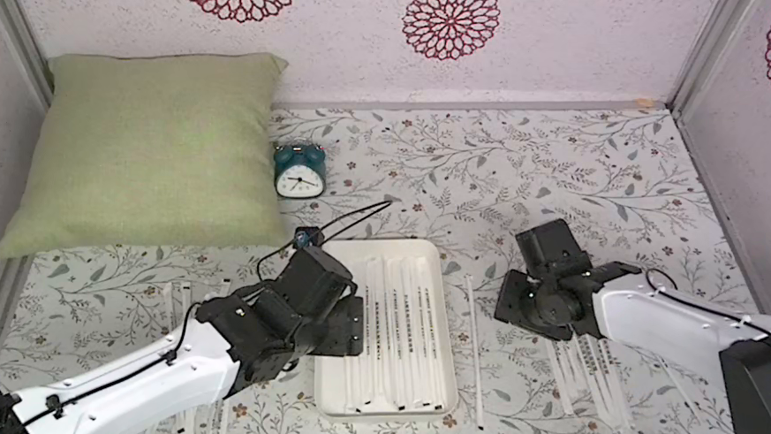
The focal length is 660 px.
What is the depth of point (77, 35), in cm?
115.1
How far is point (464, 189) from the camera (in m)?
1.13
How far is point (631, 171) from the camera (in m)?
1.15
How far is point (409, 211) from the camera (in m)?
1.09
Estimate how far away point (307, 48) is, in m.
1.20
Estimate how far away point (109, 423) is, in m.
0.48
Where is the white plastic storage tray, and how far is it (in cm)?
(405, 368), 91.4 cm
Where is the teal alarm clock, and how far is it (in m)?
(300, 171), 1.069 m
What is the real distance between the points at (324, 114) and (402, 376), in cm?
52.2
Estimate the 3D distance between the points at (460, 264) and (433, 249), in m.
0.06
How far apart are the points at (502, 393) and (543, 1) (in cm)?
65.1
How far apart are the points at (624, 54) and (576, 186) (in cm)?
28.4
